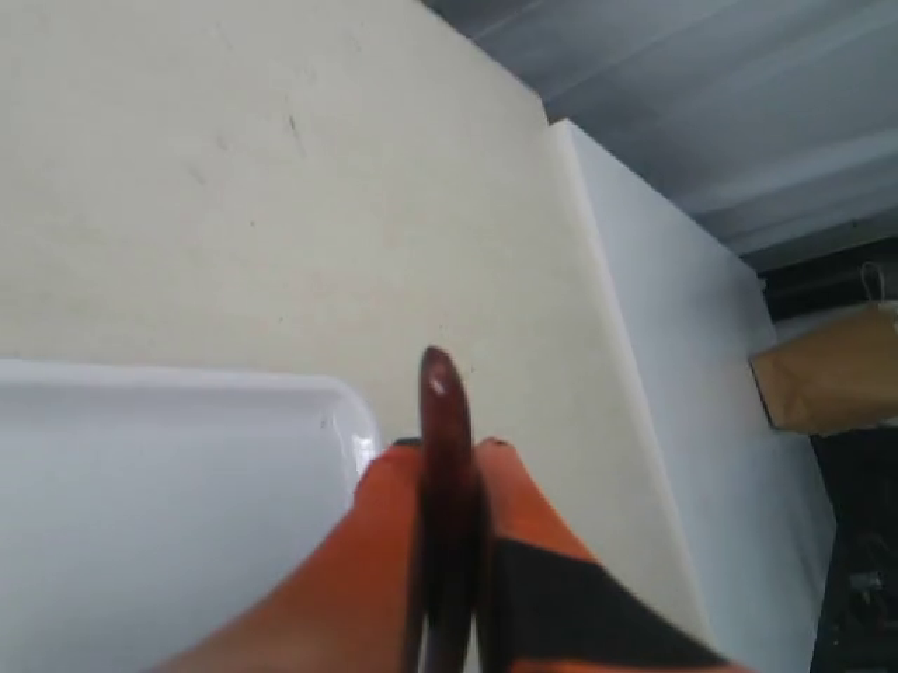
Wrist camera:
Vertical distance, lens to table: 20.3 centimeters
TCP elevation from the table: 13.5 centimeters
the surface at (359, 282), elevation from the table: 0.0 centimeters
